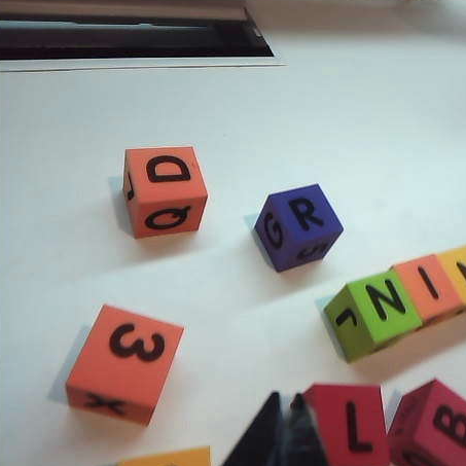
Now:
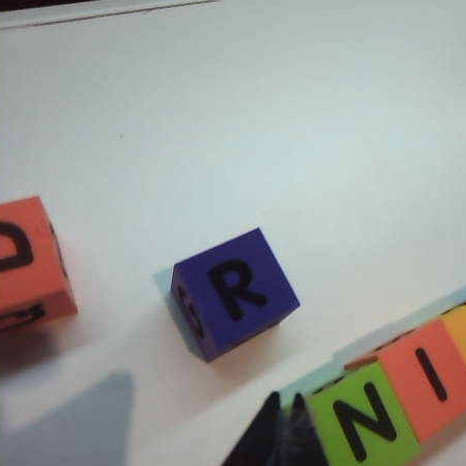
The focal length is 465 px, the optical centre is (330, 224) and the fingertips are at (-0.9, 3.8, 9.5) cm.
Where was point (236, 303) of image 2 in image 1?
[305, 221]
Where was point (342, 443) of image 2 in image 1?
[371, 309]
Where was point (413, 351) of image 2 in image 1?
[416, 268]
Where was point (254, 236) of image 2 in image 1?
[315, 188]
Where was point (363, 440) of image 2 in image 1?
[384, 309]
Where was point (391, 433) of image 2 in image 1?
[402, 309]
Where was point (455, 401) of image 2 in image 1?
[444, 301]
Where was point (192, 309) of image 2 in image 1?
[277, 224]
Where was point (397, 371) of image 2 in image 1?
[406, 277]
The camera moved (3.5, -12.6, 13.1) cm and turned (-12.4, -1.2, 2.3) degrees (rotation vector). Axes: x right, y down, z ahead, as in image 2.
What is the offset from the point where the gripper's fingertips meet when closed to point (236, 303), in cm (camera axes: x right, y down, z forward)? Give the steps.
In image 1: (305, 221)
Lens distortion: small
Without the rotation = (305, 221) rotated by (12.4, 1.2, -2.3) degrees = (312, 120)
Disparity in y = 120 - 303 = -183 px
Pixels from centre = 120 - 224 = -104 px
Depth = (focal length × move down - pixels from centre × move ahead) / disparity = (465 × (-12.6) - (-104) × 13.1) / (-183) = (-5859 - (-1362.4)) / (-183) = -4496.6 / (-183) = 24.6 cm
Right of the camera = (x - centre x) × depth / focal length = (236 - 330) × 24.6 / 465 = -5.0 cm
Down from the camera = (y - centre y) × depth / focal length = (303 - 224) × 24.6 / 465 = 4.2 cm
From the fingertips = (right, down, depth) - fingertips = (-5.0, 4.2, 24.6) - (-0.9, 3.8, 9.5) = (-4.1, 0.4, 15.1) cm
Between the fingers? no
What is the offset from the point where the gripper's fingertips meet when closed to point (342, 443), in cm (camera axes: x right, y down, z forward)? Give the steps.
In image 1: (371, 309)
Lens distortion: small
Without the rotation = (371, 309) rotated by (12.4, 1.2, -2.3) degrees = (381, 206)
Disparity in y = 206 - 443 = -237 px
Pixels from centre = 206 - 224 = -18 px
Depth = (focal length × move down - pixels from centre × move ahead) / disparity = (465 × (-12.6) - (-18) × 13.1) / (-237) = (-5859 - (-235.8)) / (-237) = -5623.2 / (-237) = 23.7 cm
Right of the camera = (x - centre x) × depth / focal length = (342 - 330) × 23.7 / 465 = 0.6 cm
Down from the camera = (y - centre y) × depth / focal length = (443 - 224) × 23.7 / 465 = 11.2 cm
From the fingertips = (right, down, depth) - fingertips = (0.6, 11.2, 23.7) - (-0.9, 3.8, 9.5) = (1.5, 7.4, 14.2) cm
Between the fingers? no
